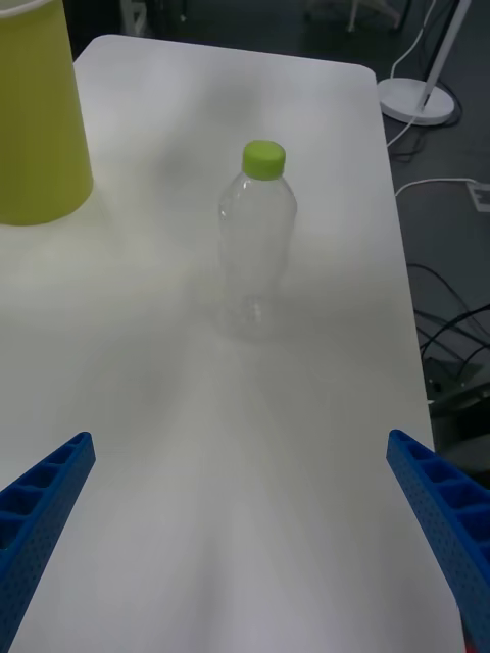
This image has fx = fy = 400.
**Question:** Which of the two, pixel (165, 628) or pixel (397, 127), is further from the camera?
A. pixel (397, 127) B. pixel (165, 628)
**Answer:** A

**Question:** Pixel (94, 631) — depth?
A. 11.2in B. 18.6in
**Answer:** A

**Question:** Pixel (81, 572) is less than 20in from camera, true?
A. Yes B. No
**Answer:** A

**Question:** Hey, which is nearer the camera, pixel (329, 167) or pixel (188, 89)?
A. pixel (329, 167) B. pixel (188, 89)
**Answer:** A

